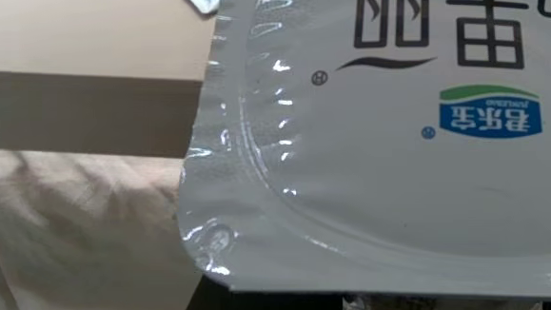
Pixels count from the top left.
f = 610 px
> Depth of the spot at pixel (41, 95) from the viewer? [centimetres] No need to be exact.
51 cm.
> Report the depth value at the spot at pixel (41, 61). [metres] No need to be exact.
0.50 m.
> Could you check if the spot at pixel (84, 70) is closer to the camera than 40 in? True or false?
True.
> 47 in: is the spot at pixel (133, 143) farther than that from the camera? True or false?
False.
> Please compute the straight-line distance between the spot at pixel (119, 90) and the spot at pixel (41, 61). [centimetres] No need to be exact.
6 cm.
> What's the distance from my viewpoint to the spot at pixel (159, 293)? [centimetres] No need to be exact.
88 cm.
